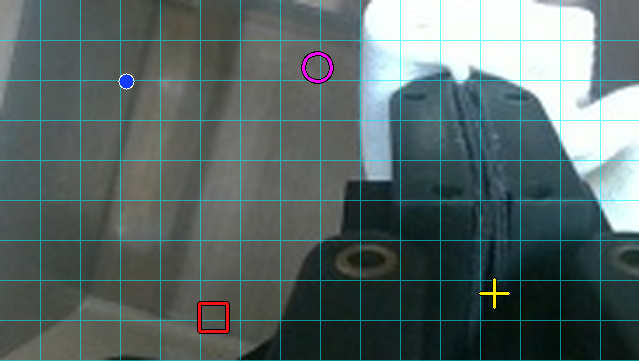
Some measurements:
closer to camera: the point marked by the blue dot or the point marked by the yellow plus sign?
The point marked by the yellow plus sign
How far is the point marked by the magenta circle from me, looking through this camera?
163 mm
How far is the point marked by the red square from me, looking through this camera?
172 mm
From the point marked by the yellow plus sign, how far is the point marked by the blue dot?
108 mm
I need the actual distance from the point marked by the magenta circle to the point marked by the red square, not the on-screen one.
60 mm
